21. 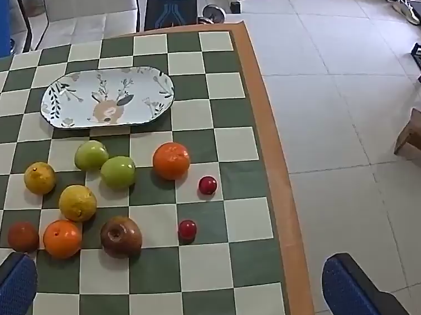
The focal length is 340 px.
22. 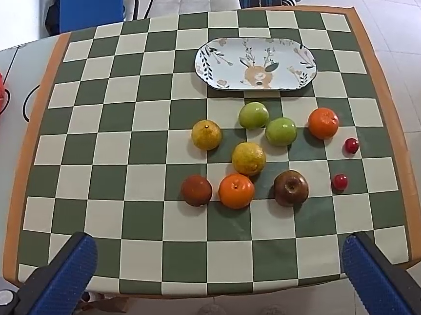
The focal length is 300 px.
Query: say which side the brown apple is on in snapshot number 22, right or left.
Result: right
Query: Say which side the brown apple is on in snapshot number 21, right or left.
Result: left
